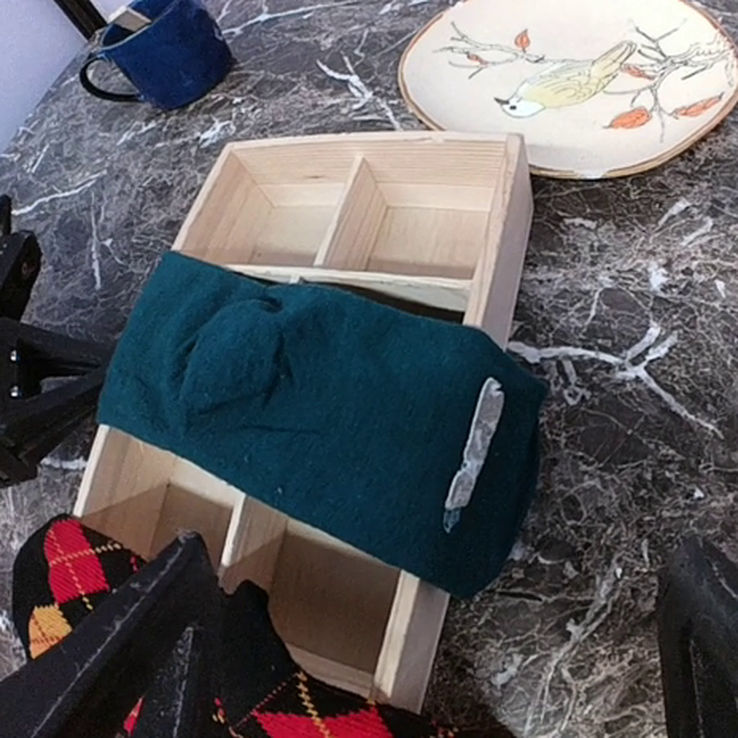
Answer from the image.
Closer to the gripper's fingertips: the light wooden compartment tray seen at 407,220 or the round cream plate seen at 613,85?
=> the light wooden compartment tray
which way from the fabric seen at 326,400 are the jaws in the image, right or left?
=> right
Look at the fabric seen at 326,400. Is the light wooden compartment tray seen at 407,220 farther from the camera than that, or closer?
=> farther
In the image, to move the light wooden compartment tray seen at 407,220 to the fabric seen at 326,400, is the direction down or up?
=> down
